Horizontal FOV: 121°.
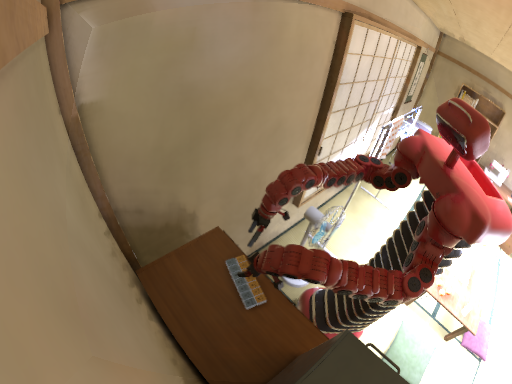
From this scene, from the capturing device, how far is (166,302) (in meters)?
0.83

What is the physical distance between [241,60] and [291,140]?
706 millimetres

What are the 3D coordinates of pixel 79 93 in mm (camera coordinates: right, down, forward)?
(-528, -294, 547)

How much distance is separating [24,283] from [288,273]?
1.807 ft

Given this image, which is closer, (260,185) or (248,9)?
(248,9)

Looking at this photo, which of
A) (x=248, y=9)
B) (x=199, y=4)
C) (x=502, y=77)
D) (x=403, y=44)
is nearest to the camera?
(x=199, y=4)

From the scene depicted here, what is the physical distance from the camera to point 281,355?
0.73m

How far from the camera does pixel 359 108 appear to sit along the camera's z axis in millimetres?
1773

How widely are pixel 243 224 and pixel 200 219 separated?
0.45 m

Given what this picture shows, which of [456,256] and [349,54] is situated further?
[349,54]

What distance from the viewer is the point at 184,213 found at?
122.4 centimetres

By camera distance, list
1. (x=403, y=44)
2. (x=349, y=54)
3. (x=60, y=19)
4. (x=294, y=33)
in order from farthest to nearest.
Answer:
(x=403, y=44), (x=349, y=54), (x=294, y=33), (x=60, y=19)

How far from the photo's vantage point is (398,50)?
175.3cm

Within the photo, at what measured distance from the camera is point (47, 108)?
296 mm

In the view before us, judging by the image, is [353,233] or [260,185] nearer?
[260,185]

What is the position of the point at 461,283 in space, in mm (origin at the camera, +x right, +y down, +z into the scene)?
(1962, 873, 1605)

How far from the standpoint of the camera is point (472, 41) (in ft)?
5.77

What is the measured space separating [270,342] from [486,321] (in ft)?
9.73

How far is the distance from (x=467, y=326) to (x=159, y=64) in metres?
2.73

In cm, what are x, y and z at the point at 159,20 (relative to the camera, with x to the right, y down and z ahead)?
(-29.8, -52.9, 57.5)

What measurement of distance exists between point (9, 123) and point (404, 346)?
243.9 centimetres

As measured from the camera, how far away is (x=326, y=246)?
2.32 meters

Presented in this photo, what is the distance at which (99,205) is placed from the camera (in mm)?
774
